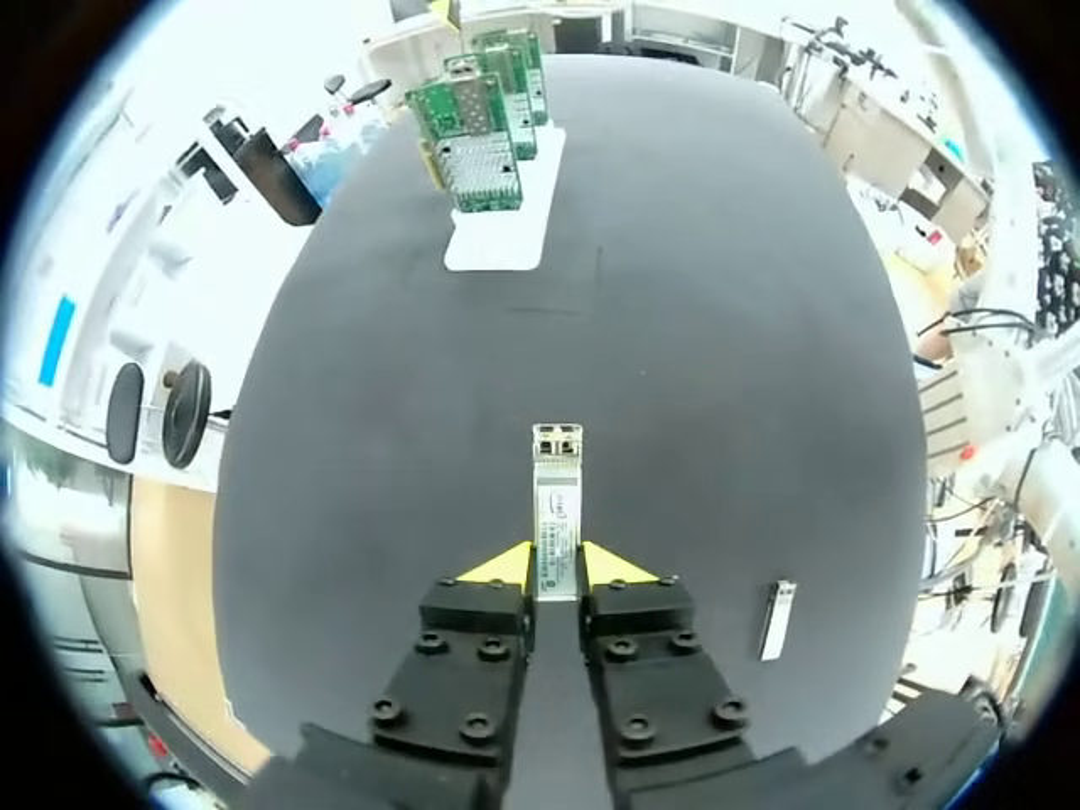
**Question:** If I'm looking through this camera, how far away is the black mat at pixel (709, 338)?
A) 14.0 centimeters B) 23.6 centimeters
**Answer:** B) 23.6 centimeters

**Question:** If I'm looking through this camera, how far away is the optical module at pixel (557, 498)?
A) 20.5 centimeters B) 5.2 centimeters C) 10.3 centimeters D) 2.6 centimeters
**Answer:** C) 10.3 centimeters

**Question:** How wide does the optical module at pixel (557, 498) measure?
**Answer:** 1.4 centimeters.

